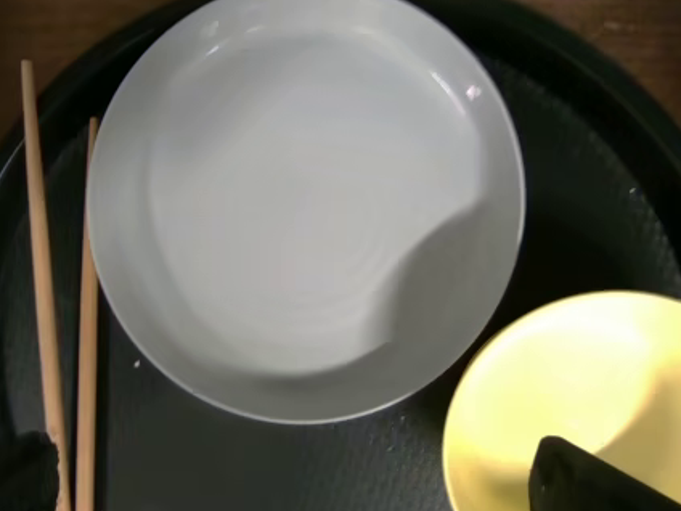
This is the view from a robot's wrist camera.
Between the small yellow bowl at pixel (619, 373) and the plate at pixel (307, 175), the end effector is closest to the plate.
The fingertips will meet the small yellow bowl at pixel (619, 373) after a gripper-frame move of 142 mm to the right, 63 mm down and 115 mm forward.
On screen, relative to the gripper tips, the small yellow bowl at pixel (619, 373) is higher.
